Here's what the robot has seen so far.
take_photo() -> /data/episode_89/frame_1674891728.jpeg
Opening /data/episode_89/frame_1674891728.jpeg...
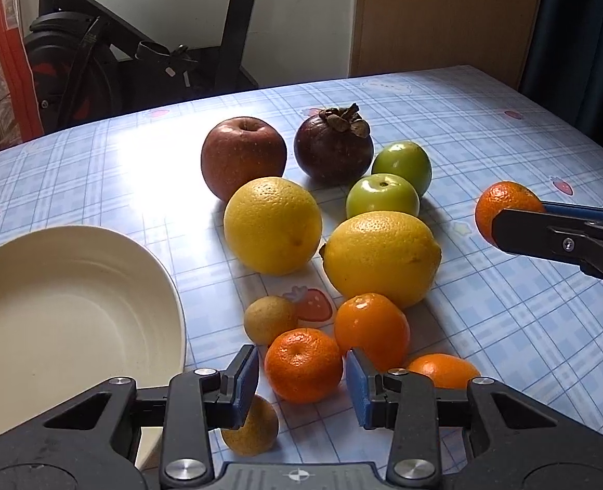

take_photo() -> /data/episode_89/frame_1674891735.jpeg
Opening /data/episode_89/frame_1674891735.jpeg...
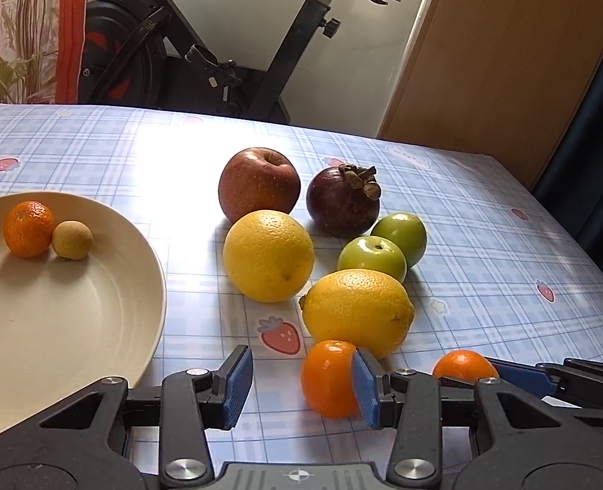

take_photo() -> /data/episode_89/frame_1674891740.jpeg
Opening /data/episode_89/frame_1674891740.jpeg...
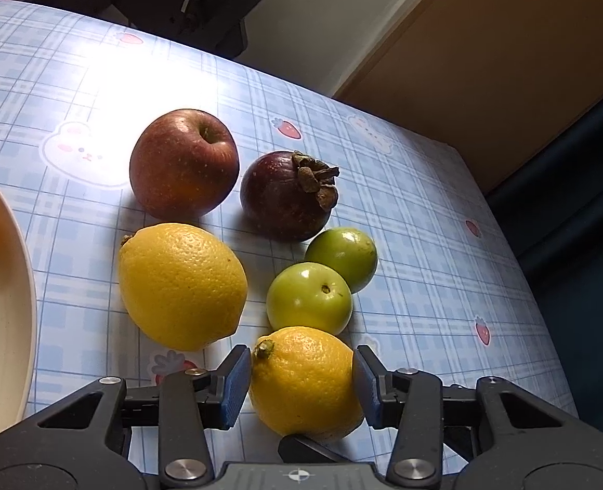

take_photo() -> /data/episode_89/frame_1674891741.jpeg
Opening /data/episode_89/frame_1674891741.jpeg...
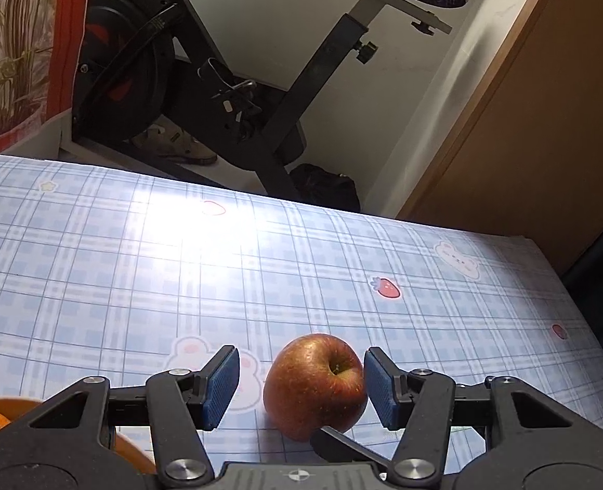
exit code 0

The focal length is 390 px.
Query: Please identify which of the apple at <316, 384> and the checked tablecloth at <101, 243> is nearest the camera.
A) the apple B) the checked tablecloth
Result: A
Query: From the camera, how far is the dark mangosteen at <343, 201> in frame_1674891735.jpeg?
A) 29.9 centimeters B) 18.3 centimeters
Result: A
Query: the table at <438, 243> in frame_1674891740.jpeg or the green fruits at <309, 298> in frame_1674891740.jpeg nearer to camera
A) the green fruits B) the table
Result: A
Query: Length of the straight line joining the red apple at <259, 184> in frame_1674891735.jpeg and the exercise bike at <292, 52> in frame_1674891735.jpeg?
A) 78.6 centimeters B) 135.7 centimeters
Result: A
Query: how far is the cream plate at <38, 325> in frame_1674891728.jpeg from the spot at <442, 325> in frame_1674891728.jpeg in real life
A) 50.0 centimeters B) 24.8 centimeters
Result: B
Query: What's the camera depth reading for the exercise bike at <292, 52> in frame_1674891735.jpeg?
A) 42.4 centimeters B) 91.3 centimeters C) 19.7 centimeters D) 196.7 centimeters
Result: B
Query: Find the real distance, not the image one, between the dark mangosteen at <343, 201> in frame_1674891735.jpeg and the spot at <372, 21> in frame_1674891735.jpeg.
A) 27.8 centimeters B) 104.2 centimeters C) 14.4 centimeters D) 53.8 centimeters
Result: B
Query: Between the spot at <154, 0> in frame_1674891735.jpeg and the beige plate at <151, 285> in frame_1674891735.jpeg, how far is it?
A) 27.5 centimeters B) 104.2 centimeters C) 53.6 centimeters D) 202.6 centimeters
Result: B
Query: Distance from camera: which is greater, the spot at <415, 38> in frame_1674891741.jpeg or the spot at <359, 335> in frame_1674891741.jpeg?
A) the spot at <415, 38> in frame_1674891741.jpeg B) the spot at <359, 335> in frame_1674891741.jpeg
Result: A
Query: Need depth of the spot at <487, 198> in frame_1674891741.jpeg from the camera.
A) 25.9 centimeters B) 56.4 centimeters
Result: B
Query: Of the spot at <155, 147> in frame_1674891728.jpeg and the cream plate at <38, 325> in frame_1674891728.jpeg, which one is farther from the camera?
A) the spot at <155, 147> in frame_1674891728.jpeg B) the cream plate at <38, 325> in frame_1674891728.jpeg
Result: A
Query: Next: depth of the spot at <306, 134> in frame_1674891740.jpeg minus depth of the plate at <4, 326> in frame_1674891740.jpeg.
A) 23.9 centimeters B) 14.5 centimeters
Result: A
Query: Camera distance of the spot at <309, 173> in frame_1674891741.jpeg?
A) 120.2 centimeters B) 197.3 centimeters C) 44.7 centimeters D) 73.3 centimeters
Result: A
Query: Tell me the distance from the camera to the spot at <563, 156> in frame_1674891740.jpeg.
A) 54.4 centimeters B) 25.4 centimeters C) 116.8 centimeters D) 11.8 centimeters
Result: A
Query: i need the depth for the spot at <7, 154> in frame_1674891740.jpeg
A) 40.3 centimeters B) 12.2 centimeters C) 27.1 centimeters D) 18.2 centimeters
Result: D
